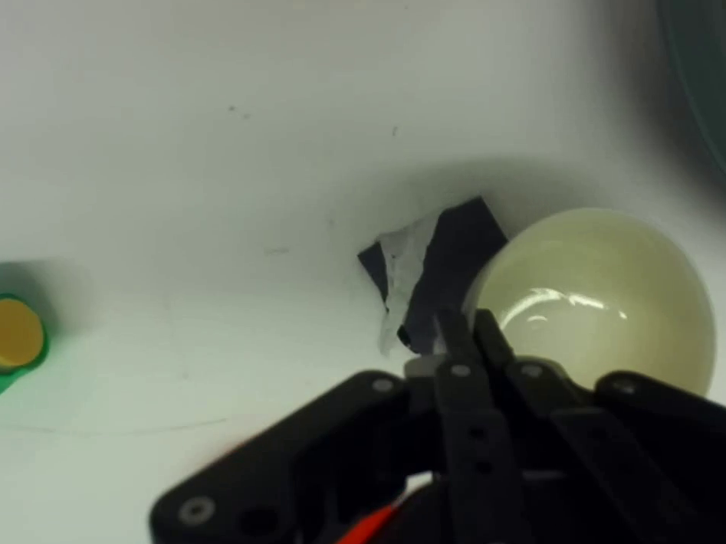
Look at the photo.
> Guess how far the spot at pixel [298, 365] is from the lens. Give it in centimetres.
That's 22.6 centimetres.
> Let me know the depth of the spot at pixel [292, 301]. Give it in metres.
About 0.221 metres.
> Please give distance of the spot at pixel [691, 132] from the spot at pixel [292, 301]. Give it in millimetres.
Roughly 156 millimetres in a straight line.
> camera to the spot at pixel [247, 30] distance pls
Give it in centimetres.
It's roughly 20.0 centimetres from the lens.
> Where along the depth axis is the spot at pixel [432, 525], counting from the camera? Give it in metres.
Estimated at 0.085 metres.
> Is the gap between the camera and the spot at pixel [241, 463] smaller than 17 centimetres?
Yes.
